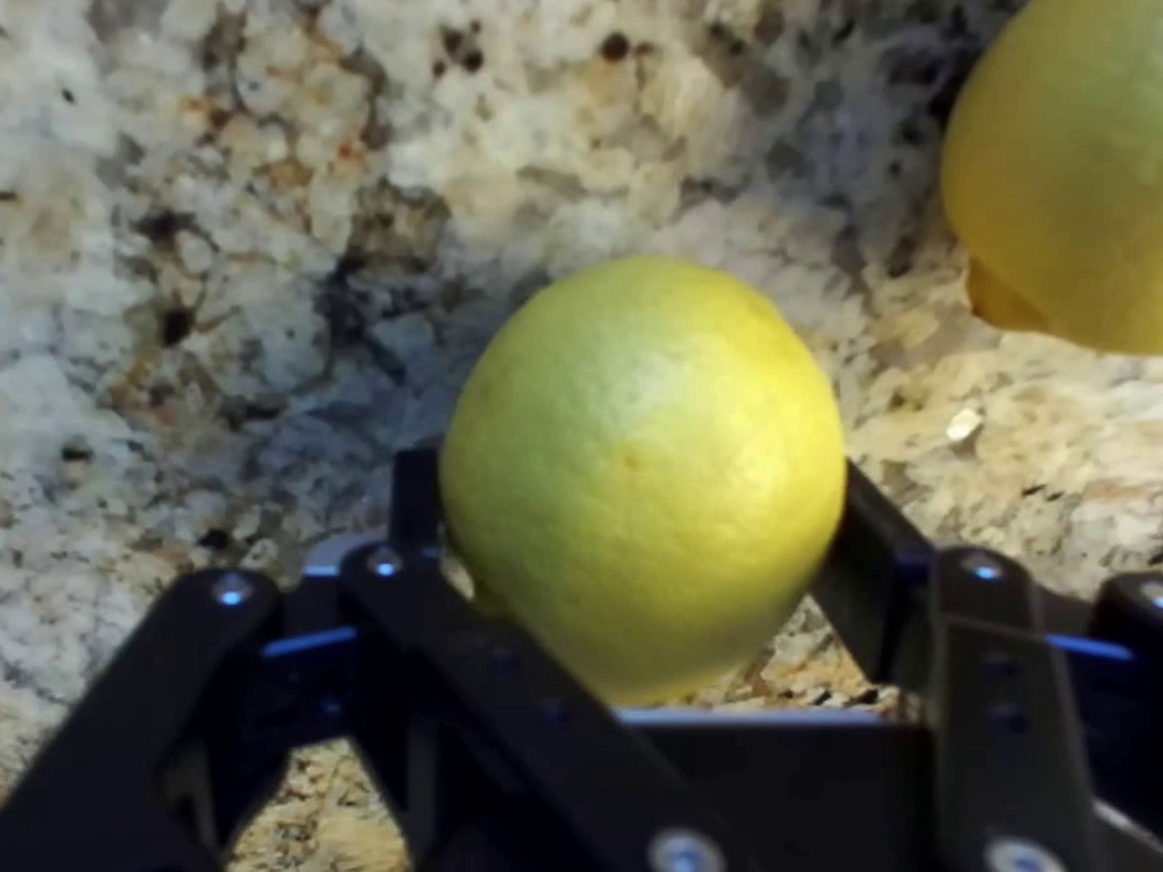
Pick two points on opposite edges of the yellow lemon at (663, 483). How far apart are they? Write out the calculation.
Real size ~ 5.9 cm
Edges: (492, 341), (801, 598)
Size in the image = sqrt((801 - 492)**2 + (598 - 341)**2) = 402 px
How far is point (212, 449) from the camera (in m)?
0.177
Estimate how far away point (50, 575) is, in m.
0.187
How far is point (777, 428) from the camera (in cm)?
13.0
